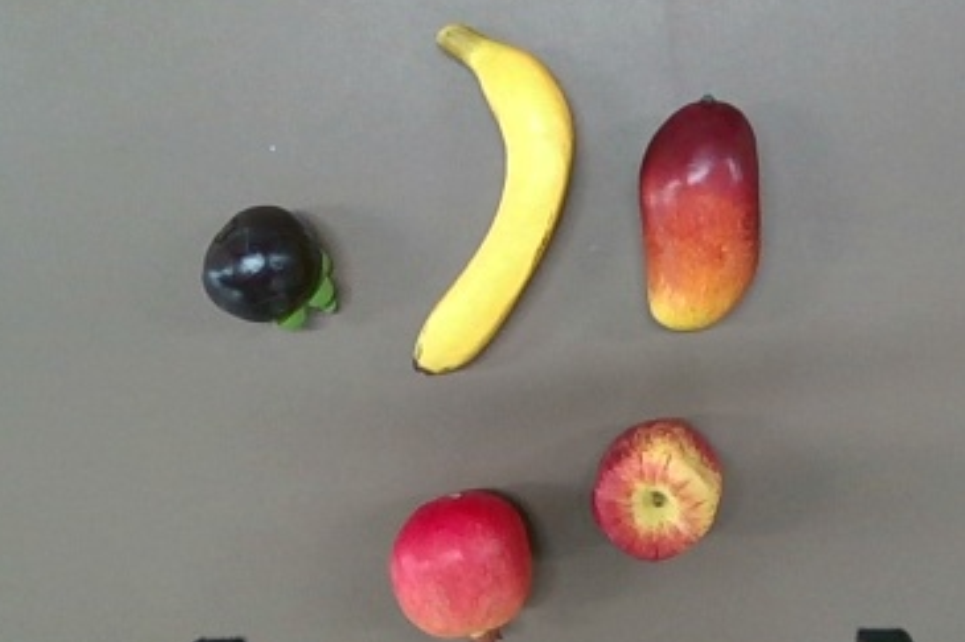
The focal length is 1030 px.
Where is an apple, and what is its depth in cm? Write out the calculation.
Position in the image: (659, 468)
Edge pixels: (609, 537), (704, 442)
Size in the image = √((704 - 609)² + (537 - 442)²) = 134 px
Real size ≈ 7.1 cm
Depth = focal length · real size / size in the image = 1030 · 7.1 / 134 = 54.6 cm
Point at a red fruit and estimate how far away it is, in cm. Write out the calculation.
Position in the image: (461, 550)
Edge pixels: (461, 492), (461, 635)
Size in the image = 635 - 492 = 143 px
Real size ≈ 7.5 cm
Depth = focal length · real size / size in the image = 1030 · 7.5 / 143 = 54.0 cm
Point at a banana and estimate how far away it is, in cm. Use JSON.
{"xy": [524, 99], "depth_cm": 53.4}
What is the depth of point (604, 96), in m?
0.561
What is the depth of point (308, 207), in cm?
57.4
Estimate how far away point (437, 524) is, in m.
0.550
